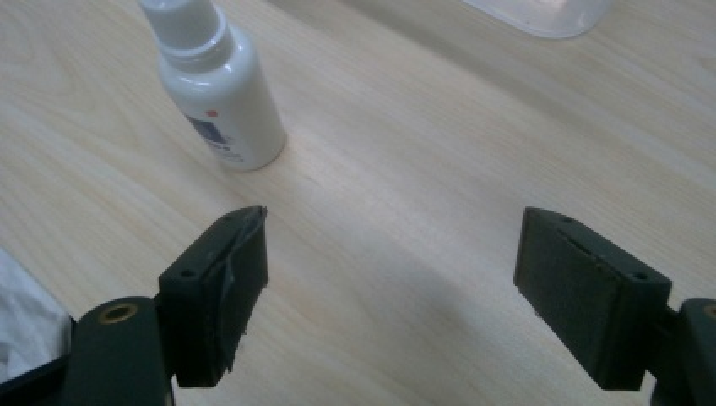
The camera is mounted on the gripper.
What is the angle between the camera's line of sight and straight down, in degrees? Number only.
19
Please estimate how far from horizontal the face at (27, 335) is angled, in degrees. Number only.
1
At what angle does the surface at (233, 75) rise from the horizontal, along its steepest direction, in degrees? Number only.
57
